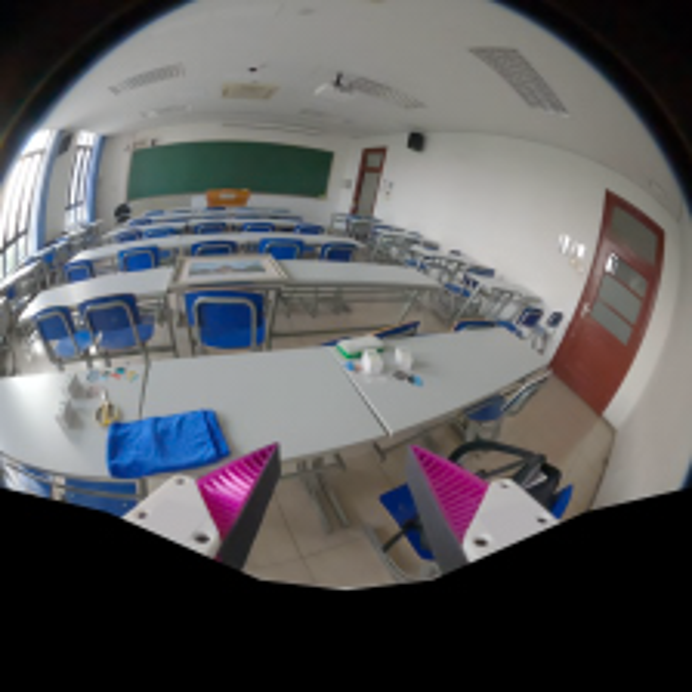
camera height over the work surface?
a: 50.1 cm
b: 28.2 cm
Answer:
a
